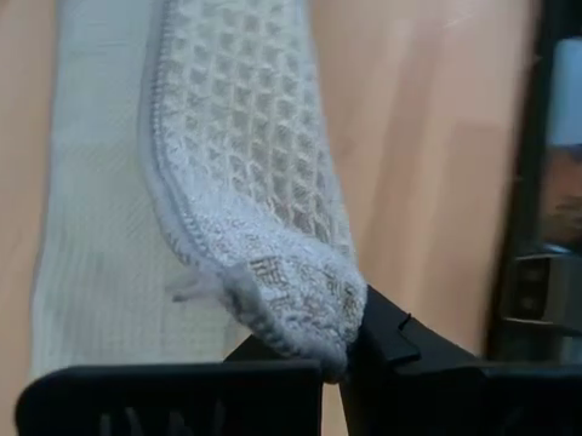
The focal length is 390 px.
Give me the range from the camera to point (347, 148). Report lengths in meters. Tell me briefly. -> The depth at point (347, 148) is 0.303 m.
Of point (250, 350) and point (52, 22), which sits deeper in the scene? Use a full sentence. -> Of the pair point (250, 350) and point (52, 22), the one farther out is point (52, 22).
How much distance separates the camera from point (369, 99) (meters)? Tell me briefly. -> The distance from the camera to point (369, 99) is 0.314 m.
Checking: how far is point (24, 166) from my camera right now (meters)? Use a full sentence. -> From the viewpoint of this photo, point (24, 166) is 0.286 m away.
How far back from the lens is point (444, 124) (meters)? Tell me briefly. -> Looking through the camera, point (444, 124) is about 0.312 m away.
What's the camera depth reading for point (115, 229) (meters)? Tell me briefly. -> The depth at point (115, 229) is 0.279 m.
